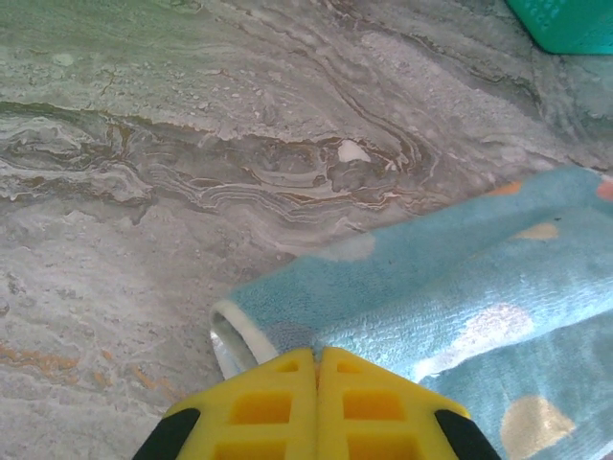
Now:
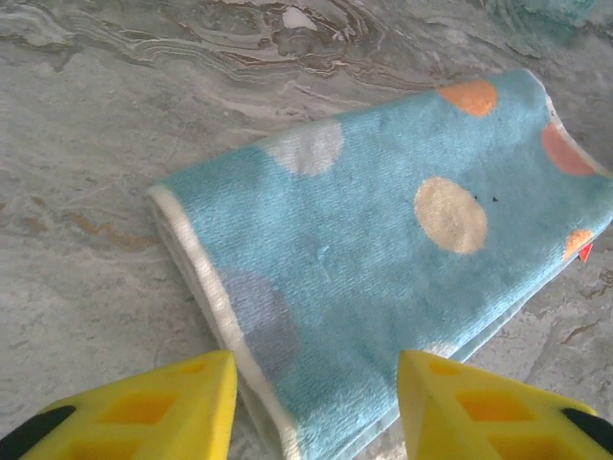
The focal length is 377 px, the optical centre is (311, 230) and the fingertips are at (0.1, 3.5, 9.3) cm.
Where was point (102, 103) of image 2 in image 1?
[169, 253]
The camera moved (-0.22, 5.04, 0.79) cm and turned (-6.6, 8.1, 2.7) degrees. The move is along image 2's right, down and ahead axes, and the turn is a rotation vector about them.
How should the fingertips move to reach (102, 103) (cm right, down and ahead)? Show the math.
In image 1: (169, 253)
Lens distortion: small
Without the rotation = (169, 253) rotated by (6.6, -8.1, -2.7) degrees = (105, 218)
Disparity in y = 218 − 103 = 115 px
Pixels from centre = 218 − 230 = -12 px
Depth = (focal length × move down − pixels from centre × move ahead) ÷ disparity = (377 × 5.04 − (-12) × 0.79) ÷ 115 = (1900.08 − (-9.48)) ÷ 115 = 1909.56 ÷ 115 = 16.6 cm
Right of the camera = (x − centre x) × depth ÷ focal length = (102 − 311) × 16.6 ÷ 377 = -9.2 cm
Down from the camera = (y − centre y) × depth ÷ focal length = (103 − 230) × 16.6 ÷ 377 = -5.6 cm
Offset = (right, down, depth) − fingertips = (-9.2, -5.6, 16.6) − (0.1, 3.5, 9.3) = (-9.3, -9.1, 7.3) cm
Would closing now pinch that exact spot? no
